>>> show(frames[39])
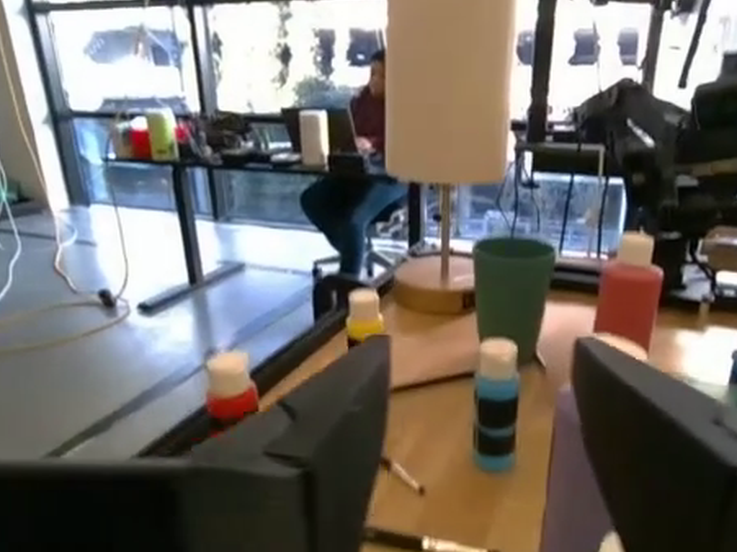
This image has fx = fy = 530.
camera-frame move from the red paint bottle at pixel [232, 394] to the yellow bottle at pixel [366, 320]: 78 millimetres to the right, 39 millimetres up and 113 millimetres forward
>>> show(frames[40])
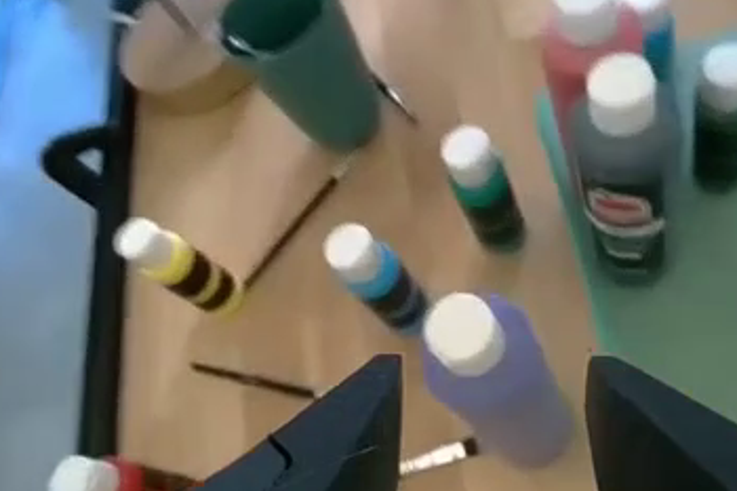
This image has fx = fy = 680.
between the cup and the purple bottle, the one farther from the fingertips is the cup.
